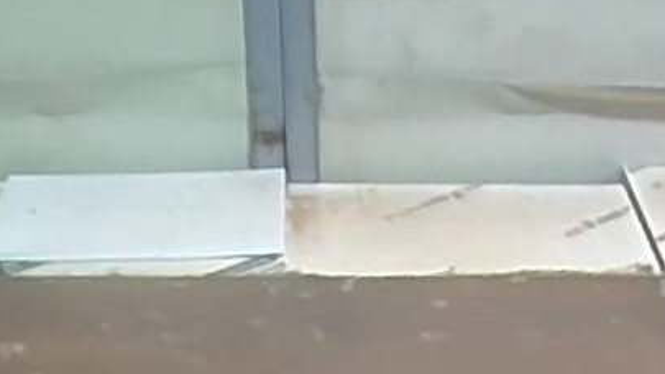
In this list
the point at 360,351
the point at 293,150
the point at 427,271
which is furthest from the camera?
the point at 293,150

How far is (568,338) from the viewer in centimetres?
92.2

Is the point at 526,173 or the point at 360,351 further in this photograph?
the point at 526,173

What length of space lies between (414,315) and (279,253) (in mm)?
161

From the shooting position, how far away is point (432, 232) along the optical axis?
3.594 feet

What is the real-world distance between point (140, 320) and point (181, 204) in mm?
218

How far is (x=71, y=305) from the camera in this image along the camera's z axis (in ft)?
3.08

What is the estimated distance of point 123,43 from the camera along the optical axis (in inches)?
44.16

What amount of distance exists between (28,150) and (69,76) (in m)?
0.09

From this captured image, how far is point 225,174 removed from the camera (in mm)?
1170

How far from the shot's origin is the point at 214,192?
1139mm

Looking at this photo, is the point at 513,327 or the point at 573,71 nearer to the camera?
the point at 513,327

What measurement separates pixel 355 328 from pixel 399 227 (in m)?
0.19

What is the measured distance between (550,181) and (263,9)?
37.0 centimetres

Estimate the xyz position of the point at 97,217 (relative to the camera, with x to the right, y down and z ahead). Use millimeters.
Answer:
(-229, 30, 1097)

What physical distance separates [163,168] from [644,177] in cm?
49.8

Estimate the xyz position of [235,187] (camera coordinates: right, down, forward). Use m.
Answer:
(-0.099, 0.001, 1.150)

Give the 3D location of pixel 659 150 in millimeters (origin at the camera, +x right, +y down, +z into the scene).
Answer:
(347, -40, 1226)

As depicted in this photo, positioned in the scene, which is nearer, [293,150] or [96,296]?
[96,296]

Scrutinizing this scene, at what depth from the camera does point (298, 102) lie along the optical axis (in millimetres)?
1140

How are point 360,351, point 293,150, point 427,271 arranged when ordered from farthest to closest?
point 293,150 → point 427,271 → point 360,351

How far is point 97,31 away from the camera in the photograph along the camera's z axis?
1126mm

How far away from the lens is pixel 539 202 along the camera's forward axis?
3.751 feet
